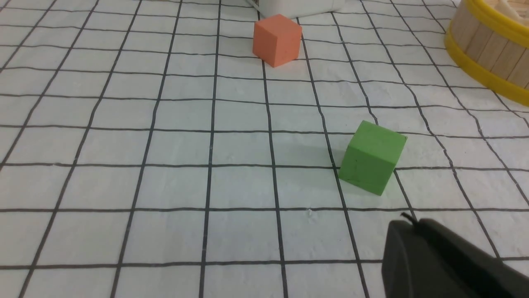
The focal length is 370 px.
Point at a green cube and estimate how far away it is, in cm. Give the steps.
Position in the image: (371, 157)
Edge pixels: (358, 186), (384, 128)
Size in pixels = sqrt((384 - 358)^2 + (186 - 128)^2) = 64 px
Actual size: about 4.8 cm
Distance from the camera = focal length * actual size / size in pixels = 370 * 4.8 / 64 = 27.8 cm
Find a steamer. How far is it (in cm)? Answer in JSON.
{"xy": [487, 54], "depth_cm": 39.4}
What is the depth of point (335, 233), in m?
0.255
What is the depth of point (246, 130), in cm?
31.8
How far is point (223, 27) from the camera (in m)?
0.444
